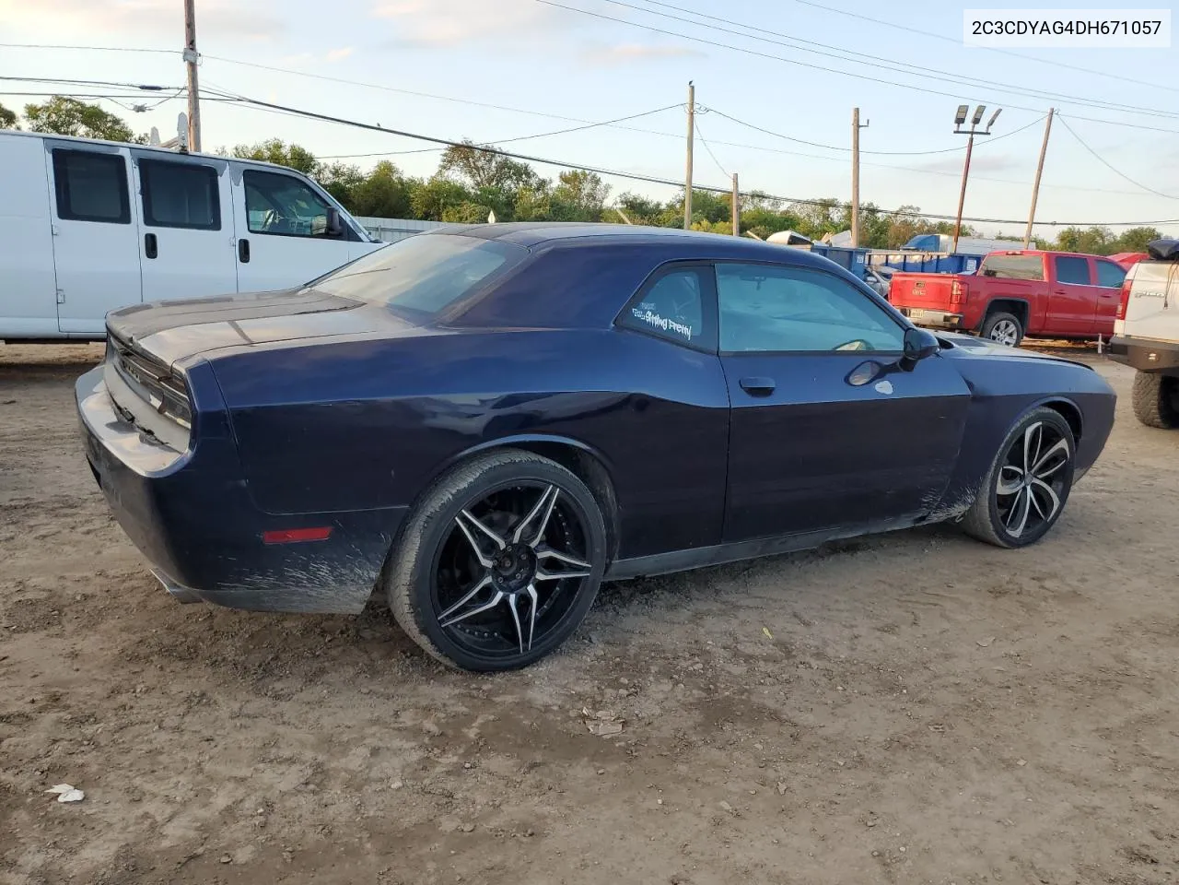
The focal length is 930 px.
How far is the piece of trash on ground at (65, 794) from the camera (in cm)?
234.6
